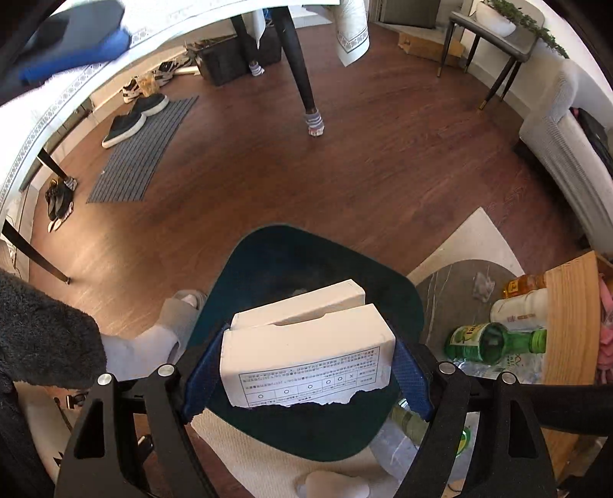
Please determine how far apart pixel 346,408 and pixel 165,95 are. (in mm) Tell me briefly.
Going straight from pixel 346,408 to pixel 165,95 covers 1317 mm.
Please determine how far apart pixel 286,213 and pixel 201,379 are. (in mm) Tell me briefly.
Going straight from pixel 286,213 to pixel 201,379 covers 533 mm.
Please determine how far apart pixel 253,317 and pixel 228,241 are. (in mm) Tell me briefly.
Going straight from pixel 253,317 to pixel 228,241 covers 484 mm.
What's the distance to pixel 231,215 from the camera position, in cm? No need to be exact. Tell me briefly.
From where the picture was taken, pixel 231,215 is about 59 cm away.
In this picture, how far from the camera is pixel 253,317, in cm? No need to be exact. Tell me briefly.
The distance between the lens and pixel 253,317 is 12 cm.
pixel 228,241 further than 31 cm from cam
Yes
